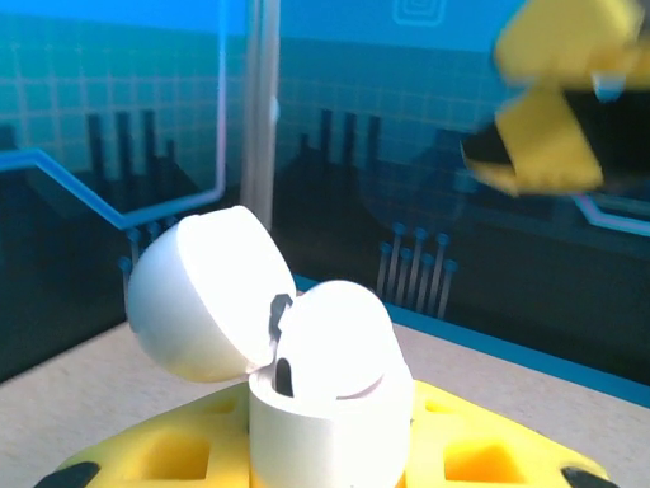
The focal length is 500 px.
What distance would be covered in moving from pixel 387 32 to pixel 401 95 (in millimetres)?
94

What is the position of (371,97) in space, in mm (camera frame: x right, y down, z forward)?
(72, -227, 760)

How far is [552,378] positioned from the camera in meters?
0.666

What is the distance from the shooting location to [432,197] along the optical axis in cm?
75.9

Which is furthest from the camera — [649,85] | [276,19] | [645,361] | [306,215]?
[306,215]

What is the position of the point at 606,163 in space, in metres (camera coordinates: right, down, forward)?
(0.128, -0.037, 0.223)

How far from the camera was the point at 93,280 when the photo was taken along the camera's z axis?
25.72 inches

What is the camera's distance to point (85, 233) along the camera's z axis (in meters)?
0.626

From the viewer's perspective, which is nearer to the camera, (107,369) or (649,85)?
(649,85)

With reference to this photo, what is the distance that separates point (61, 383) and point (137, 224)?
229 mm

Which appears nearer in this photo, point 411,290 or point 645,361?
point 645,361

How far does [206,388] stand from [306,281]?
349mm

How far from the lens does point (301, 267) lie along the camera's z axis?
3.026 feet

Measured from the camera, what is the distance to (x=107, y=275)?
2.206 feet

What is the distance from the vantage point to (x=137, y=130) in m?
0.658

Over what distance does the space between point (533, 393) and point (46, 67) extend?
696mm

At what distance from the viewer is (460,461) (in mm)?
66
